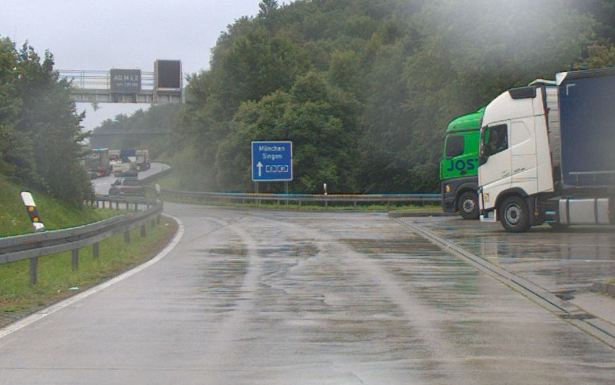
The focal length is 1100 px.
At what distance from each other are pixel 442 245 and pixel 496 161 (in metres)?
5.58

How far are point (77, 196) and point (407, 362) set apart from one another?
111 feet

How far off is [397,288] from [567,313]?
3.08 m

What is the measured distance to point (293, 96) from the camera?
72638 mm

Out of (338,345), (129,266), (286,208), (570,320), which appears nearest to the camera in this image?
(338,345)

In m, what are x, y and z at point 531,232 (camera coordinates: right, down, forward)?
(6.10, 1.03, 29.72)

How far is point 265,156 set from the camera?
66.7 metres

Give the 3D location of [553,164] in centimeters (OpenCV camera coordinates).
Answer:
(668, -71, 2960)

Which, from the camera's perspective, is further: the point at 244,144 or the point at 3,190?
the point at 244,144

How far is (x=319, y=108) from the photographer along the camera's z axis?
71226mm

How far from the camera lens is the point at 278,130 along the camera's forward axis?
233 ft

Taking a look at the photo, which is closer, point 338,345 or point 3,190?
point 338,345

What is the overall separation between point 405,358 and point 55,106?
2778 centimetres

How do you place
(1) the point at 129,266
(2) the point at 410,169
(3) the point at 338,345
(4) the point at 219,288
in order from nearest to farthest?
(3) the point at 338,345
(4) the point at 219,288
(1) the point at 129,266
(2) the point at 410,169

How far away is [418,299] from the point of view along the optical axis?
45.8ft

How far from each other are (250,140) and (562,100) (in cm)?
4369

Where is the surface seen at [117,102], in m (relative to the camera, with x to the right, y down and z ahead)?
(-10.78, -4.89, 62.43)

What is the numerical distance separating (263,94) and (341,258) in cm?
5869

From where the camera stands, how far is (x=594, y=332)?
1120cm

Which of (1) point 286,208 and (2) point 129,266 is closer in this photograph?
(2) point 129,266

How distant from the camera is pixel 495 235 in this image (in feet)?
101

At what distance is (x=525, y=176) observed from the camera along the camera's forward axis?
97.7 ft

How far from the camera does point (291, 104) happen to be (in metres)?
72.4
